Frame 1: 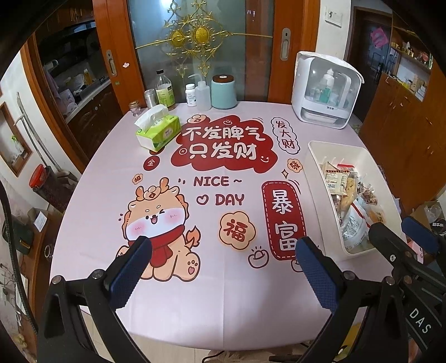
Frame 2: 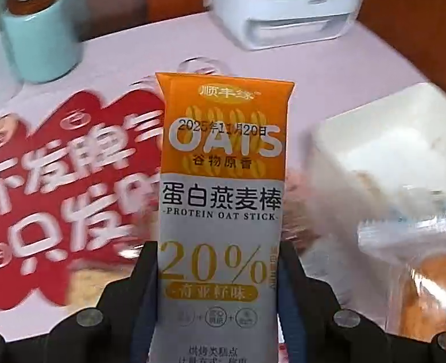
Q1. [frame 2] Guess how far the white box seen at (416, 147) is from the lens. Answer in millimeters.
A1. roughly 487 millimetres

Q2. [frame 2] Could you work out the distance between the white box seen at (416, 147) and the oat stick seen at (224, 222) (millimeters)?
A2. roughly 483 millimetres

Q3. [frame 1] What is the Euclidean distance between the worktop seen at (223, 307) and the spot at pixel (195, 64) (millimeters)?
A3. roughly 864 millimetres

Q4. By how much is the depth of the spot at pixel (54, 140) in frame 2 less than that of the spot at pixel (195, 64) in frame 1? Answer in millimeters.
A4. 179 millimetres

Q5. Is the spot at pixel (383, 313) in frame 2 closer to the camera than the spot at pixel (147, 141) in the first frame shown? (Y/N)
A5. Y

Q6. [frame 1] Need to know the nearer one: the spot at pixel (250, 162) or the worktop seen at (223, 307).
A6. the worktop seen at (223, 307)

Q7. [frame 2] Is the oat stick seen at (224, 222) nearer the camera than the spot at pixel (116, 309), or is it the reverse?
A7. the spot at pixel (116, 309)

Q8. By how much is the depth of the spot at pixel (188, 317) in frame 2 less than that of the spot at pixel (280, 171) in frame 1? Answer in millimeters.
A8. 362 millimetres

